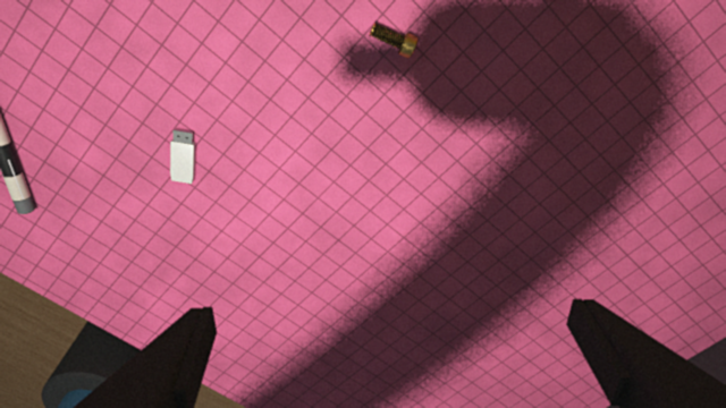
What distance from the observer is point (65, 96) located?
369 mm

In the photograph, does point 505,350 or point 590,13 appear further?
point 505,350

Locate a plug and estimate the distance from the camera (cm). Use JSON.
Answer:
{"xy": [183, 156], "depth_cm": 38.6}

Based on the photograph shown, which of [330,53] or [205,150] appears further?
[205,150]

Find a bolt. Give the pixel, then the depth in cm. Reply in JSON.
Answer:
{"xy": [395, 40], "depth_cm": 34.1}

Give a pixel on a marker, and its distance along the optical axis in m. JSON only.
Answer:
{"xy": [14, 175], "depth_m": 0.388}

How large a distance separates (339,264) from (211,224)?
115 millimetres

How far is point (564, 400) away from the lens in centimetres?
53.6

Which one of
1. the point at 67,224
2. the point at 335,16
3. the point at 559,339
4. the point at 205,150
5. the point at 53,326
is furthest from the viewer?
the point at 53,326

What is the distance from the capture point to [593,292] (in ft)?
1.52

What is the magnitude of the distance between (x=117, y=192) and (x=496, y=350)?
0.38 metres

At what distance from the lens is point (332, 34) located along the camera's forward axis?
349 mm

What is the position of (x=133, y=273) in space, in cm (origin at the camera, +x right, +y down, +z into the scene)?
(-20.5, 6.2, 44.9)

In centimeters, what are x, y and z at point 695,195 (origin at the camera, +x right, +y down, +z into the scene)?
(27.4, -0.7, 41.5)

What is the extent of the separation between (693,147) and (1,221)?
564 millimetres

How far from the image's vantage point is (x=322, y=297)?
0.46m

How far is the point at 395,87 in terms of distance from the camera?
1.209 ft

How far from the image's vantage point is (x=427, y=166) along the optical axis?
0.40 m

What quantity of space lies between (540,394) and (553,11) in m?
0.39

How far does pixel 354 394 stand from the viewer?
1.736 feet
